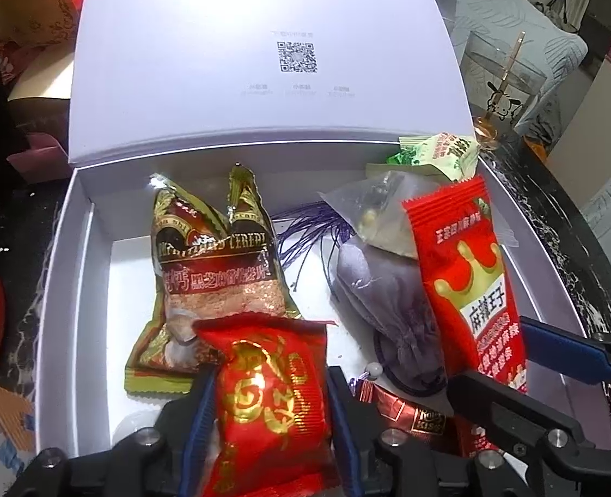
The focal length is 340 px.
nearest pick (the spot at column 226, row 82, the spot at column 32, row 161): The spot at column 226, row 82.
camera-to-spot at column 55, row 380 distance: 7.8 cm.
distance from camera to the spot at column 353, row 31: 15.6 cm.
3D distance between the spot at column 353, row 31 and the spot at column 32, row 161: 21.5 cm.
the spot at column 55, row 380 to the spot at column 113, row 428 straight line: 4.5 cm.
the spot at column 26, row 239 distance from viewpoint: 15.8 cm.
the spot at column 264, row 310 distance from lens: 11.7 cm.
